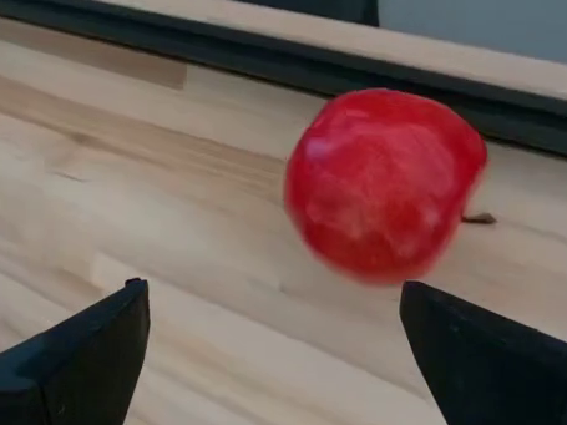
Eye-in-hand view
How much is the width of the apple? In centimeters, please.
6.8 cm
